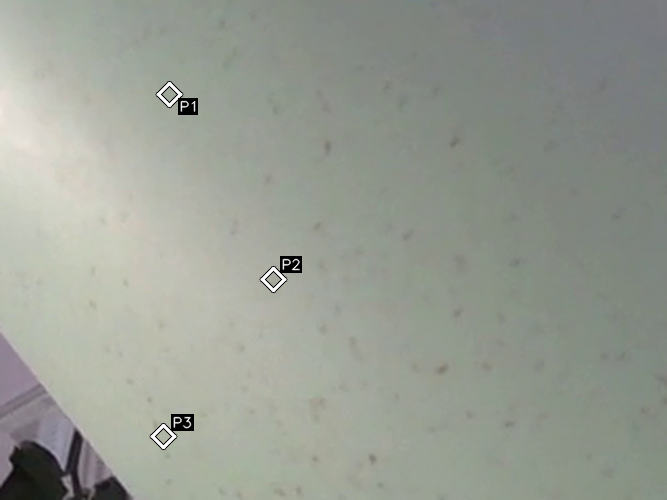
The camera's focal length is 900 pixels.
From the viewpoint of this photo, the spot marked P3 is 7.3cm away.
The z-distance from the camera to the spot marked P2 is 6.3cm.
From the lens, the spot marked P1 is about 6.8cm away.
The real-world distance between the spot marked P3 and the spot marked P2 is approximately 1.9cm.
